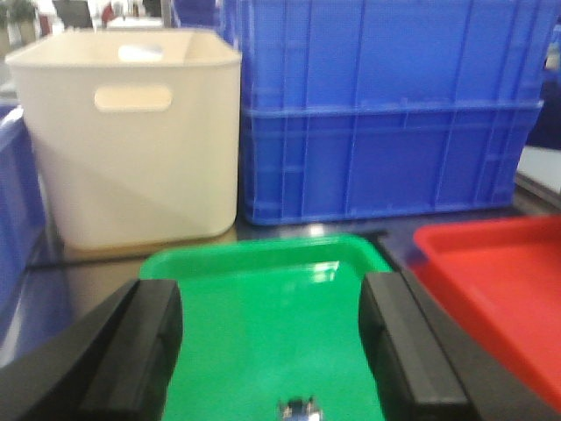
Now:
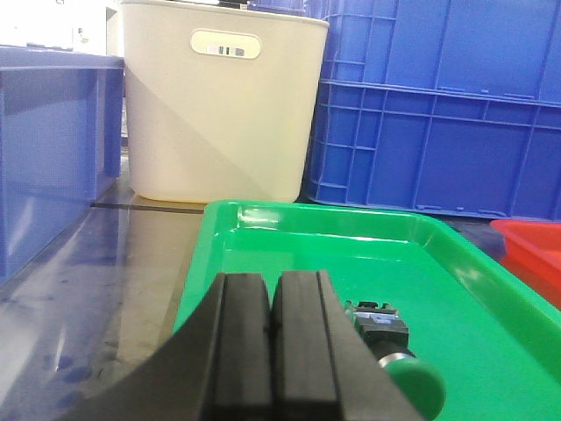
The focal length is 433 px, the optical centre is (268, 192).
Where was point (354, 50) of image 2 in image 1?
[272, 77]
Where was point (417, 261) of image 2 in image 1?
[346, 295]
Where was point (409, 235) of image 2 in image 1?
[339, 256]
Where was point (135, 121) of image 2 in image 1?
[49, 180]
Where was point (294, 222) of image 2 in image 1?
[230, 265]
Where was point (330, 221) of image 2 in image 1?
[264, 259]
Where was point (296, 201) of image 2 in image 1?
[234, 226]
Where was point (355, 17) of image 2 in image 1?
[268, 44]
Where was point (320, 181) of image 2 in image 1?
[255, 202]
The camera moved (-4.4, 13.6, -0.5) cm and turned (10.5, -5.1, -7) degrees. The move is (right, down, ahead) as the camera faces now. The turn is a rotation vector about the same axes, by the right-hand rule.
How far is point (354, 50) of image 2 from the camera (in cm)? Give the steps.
Match in image 1: (272, 77)
Lens distortion: small
Without the rotation = (272, 77) rotated by (-10.5, 5.1, 7) degrees = (319, 162)
Parallax in y = 162 - 50 = 112 px
Pixels from centre = 162 - 192 = -30 px
Depth = (focal length × move down - pixels from centre × move ahead) / parallax = (433 × 13.6 - (-30) × (-0.5)) / 112 = (5888.8 - 15) / 112 = 5873.8 / 112 = 52.4 cm
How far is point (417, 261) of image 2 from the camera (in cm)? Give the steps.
Match in image 1: (346, 295)
Lens distortion: small
Without the rotation = (346, 295) rotated by (-10.5, 5.1, 7) degrees = (374, 399)
Parallax in y = 399 - 261 = 138 px
Pixels from centre = 399 - 192 = 207 px
Depth = (focal length × move down - pixels from centre × move ahead) / parallax = (433 × 13.6 - 207 × (-0.5)) / 138 = (5888.8 - (-103.5)) / 138 = 5992.3 / 138 = 43.4 cm
